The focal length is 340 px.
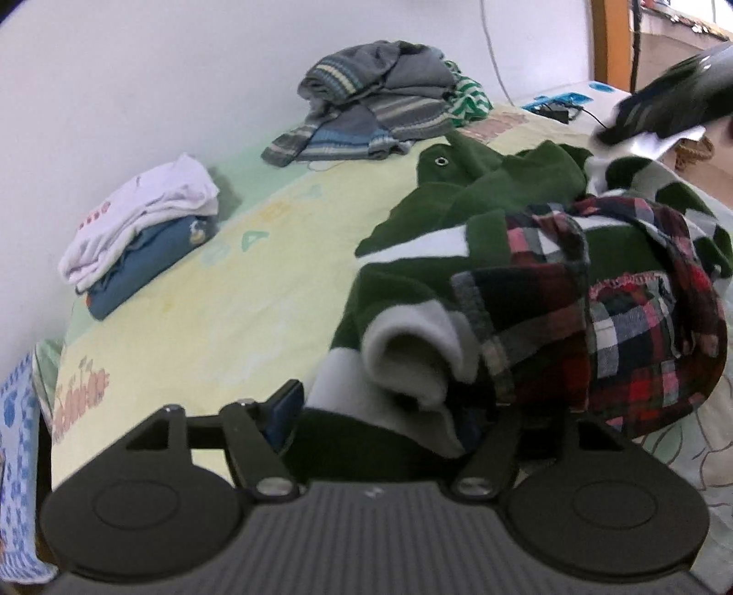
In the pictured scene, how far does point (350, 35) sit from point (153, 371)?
0.655m

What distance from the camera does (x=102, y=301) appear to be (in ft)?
1.068

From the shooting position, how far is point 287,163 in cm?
46.3

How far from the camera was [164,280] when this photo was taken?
1.146 feet

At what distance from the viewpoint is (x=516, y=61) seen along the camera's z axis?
2.408 feet

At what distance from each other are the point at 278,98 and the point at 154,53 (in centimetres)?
25.6

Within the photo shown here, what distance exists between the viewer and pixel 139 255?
0.335 m

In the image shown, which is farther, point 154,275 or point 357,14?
point 357,14

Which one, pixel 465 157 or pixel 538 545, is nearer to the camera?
pixel 538 545

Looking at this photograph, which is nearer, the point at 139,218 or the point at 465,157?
the point at 465,157

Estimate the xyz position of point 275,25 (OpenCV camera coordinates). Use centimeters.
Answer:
(-18.0, -49.3, 43.3)

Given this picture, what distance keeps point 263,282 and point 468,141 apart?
237mm

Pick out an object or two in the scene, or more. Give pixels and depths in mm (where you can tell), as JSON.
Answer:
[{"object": "bed", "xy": [193, 302], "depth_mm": 308}, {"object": "wall", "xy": [138, 69], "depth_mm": 350}, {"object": "green garment", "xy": [481, 197]}]

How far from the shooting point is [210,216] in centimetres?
37.5

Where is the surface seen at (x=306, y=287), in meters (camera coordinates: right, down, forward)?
(-0.059, -0.014, 0.281)

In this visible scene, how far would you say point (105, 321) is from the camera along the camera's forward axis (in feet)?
1.094

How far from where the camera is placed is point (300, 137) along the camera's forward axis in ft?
1.515

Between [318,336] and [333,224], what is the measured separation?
0.442 feet
